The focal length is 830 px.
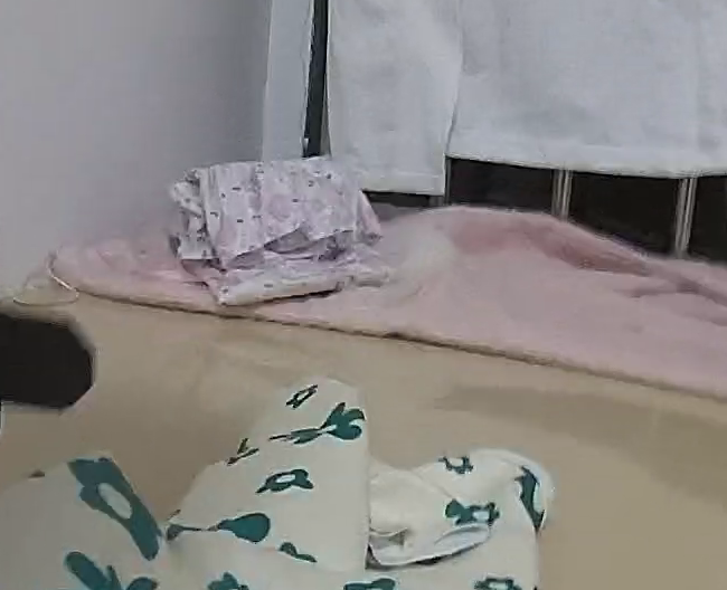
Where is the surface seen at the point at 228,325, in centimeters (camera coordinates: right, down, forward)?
(-9.6, 2.1, 59.6)

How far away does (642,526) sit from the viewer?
0.320 m

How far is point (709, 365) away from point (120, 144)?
57.0 centimetres

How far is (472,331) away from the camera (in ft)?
1.893

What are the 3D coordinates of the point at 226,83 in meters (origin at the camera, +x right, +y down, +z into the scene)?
(-0.159, -0.255, 0.969)

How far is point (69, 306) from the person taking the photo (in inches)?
24.52

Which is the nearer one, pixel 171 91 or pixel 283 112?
pixel 171 91

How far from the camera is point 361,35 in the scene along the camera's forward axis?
2.692ft

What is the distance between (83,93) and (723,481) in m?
0.620

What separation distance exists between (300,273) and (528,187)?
33.8cm

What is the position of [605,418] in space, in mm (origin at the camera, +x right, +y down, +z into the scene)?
(136, 66, 452)

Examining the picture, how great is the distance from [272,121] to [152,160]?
9.95 inches

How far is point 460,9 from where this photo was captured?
2.633 ft

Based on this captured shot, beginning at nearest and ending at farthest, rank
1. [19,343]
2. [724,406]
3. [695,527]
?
[19,343] < [695,527] < [724,406]

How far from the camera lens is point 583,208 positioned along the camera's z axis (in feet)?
2.845

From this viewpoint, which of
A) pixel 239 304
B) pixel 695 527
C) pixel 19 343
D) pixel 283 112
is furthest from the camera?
pixel 283 112

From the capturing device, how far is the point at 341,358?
529 millimetres

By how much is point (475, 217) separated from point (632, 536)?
527mm

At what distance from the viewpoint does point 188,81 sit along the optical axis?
2.920 ft

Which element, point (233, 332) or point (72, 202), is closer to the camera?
point (233, 332)

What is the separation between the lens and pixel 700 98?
0.745m

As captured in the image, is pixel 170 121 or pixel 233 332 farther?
pixel 170 121

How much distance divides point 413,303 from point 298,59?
547 mm
